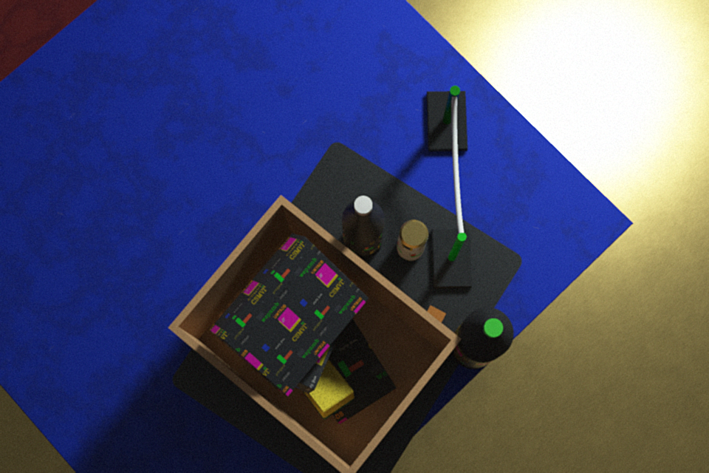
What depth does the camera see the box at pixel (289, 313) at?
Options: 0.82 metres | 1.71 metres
1.71 metres

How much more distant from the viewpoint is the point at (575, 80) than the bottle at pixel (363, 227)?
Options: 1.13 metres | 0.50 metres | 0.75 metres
1.13 metres

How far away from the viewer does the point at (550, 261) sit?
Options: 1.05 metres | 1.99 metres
1.99 metres

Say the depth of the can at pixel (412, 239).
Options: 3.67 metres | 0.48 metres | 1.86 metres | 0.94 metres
1.86 metres

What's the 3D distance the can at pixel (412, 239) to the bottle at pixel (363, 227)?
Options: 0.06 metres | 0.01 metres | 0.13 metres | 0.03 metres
0.13 metres

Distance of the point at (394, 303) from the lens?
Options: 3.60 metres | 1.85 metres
1.85 metres

